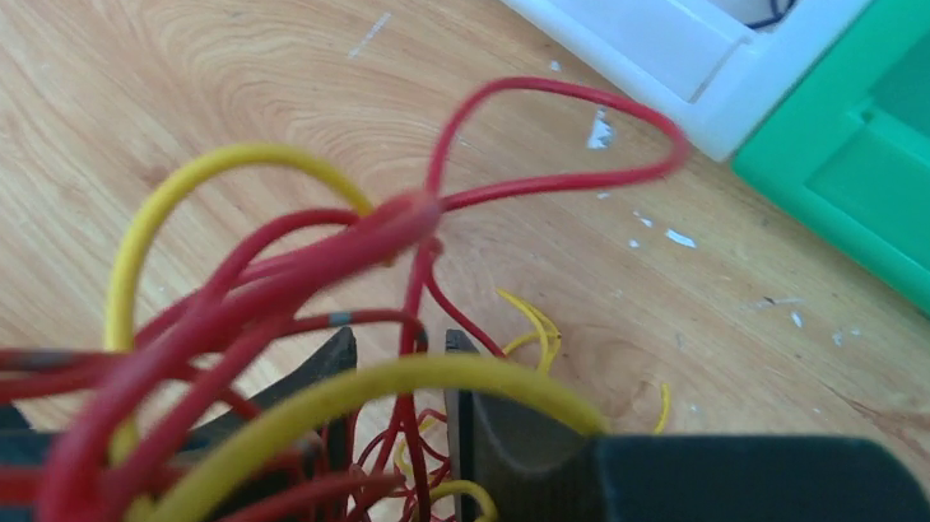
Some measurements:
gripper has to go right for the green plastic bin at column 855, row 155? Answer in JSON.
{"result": true}
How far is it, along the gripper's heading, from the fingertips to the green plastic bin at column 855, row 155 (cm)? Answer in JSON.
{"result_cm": 1.4}
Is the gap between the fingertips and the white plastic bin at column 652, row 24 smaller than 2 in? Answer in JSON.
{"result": false}
